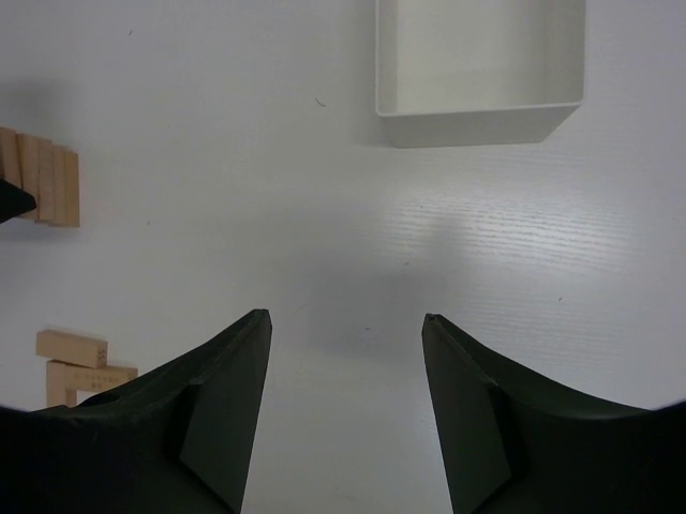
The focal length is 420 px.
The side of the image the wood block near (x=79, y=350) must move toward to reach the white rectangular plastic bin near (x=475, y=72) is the right.
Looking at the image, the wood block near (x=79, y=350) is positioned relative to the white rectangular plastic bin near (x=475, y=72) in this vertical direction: down.
